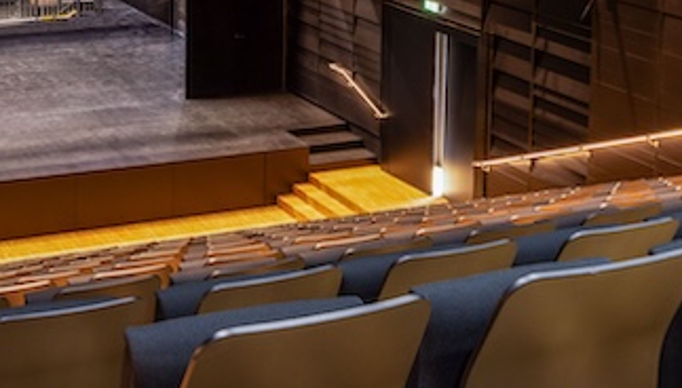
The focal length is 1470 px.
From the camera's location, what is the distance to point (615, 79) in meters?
14.5

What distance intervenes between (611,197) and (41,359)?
21.8 feet

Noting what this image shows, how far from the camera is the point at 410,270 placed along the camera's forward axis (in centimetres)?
418

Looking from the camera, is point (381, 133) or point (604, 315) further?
point (381, 133)

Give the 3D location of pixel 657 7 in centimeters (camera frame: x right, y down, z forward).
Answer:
(290, -174, 1392)

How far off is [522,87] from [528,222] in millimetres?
8975

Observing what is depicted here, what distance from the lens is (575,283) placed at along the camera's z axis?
3.10m

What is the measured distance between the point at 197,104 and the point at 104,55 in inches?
120

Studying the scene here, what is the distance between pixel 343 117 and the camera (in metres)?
19.2

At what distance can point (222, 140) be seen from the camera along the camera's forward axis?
1793 centimetres

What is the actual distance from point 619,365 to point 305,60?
55.9 ft

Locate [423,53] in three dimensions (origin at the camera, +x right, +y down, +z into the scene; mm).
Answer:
(968, -1666, 17566)

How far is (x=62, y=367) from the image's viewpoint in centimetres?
399

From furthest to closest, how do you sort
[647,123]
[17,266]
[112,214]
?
[112,214] → [647,123] → [17,266]

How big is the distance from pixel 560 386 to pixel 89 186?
13.6 metres

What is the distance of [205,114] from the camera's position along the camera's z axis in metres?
19.1

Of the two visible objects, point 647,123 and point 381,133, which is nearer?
point 647,123

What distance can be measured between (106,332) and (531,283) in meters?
1.52

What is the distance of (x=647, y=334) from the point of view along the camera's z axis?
131 inches

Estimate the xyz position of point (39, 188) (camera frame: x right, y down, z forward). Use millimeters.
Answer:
(-3363, -46, 16188)

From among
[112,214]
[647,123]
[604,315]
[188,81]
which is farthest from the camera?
[188,81]

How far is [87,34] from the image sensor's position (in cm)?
2323
